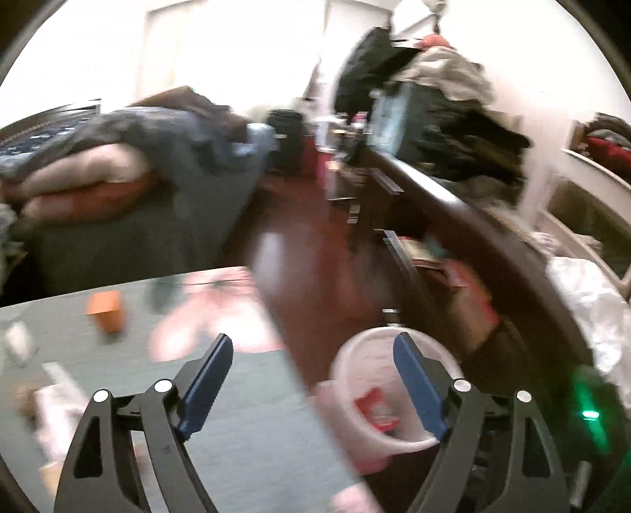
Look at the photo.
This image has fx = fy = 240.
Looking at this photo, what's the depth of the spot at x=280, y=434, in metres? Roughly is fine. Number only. 0.17
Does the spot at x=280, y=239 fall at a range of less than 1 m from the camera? no
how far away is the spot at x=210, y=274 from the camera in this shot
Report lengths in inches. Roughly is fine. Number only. 13
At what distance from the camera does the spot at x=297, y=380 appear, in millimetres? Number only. 218
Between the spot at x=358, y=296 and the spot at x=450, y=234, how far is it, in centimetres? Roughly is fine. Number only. 70
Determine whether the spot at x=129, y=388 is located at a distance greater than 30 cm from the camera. no
